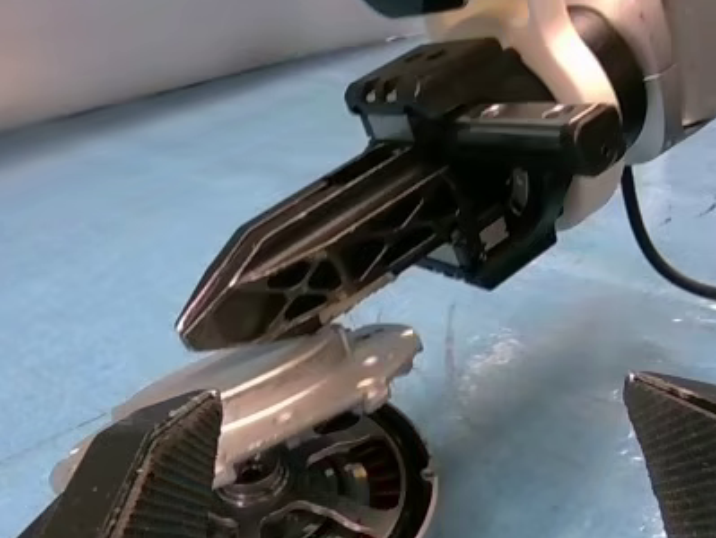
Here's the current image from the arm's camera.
Find the spoked rotor. Give the pixel, then the depth in millimetres. Not visible? Then just say null. 288,535, 158 mm
